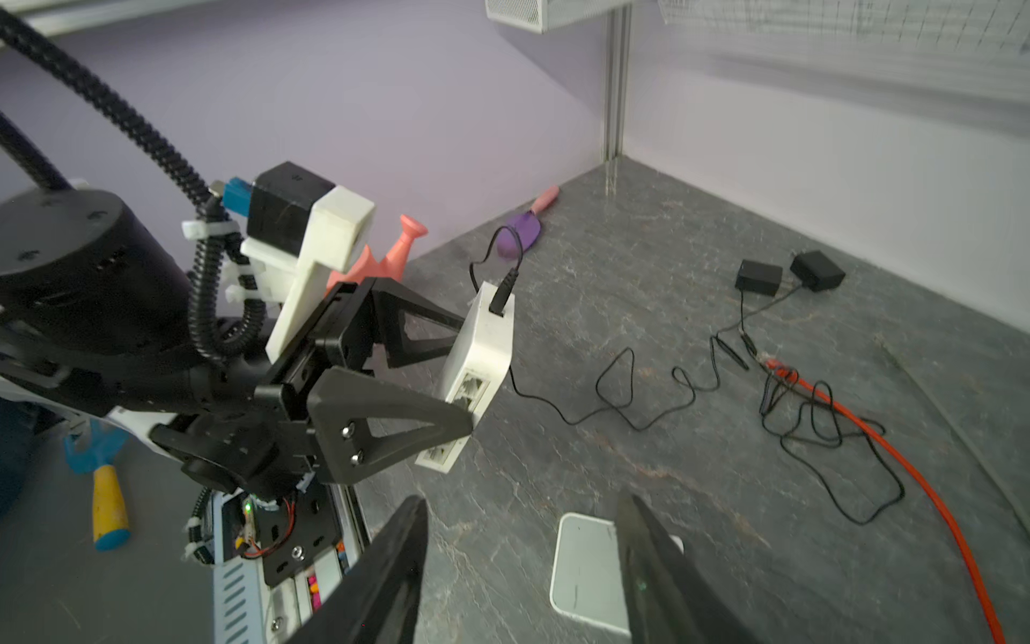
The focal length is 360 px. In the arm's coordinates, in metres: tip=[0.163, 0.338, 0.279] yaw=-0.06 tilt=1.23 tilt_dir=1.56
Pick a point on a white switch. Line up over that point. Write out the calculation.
White switch: pixel (481, 344)
Spot straight below the gripper: (566, 625)
Offset right in the picture ≈ -0.023 m
Offset up in the picture ≈ 0.088 m
Picture right, in the arm's axes = (cos(yaw), sin(yaw)) = (cos(-0.06), sin(-0.06)) = (0.998, -0.060)
Picture up, in the arm's axes = (-sin(yaw), cos(yaw)) = (0.060, 0.998)
Move = offset right * picture right + offset up * picture up = -0.023 * (0.998, -0.060) + 0.088 * (0.060, 0.998) = (-0.018, 0.089) m
Target = tip + move = (0.163, 0.338) + (-0.018, 0.089) = (0.145, 0.427) m
Length of the move = sqrt((-0.018)^2 + 0.089^2) = 0.091 m
Lined up already (within 0.02 m)? 0.091 >= 0.02, so no
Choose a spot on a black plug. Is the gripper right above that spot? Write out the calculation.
Black plug: pixel (502, 293)
Spot straight below the gripper: (566, 625)
Offset right in the picture ≈ -0.013 m
Offset up in the picture ≈ 0.124 m
Picture right, in the arm's axes = (cos(yaw), sin(yaw)) = (cos(-0.06), sin(-0.06)) = (0.998, -0.060)
Picture up, in the arm's axes = (-sin(yaw), cos(yaw)) = (0.060, 0.998)
Move = offset right * picture right + offset up * picture up = -0.013 * (0.998, -0.060) + 0.124 * (0.060, 0.998) = (-0.006, 0.125) m
Target = tip + move = (0.163, 0.338) + (-0.006, 0.125) = (0.157, 0.463) m
Length of the move = sqrt((-0.006)^2 + 0.125^2) = 0.125 m
Lined up (within 0.02 m)? 0.125 >= 0.02, so no
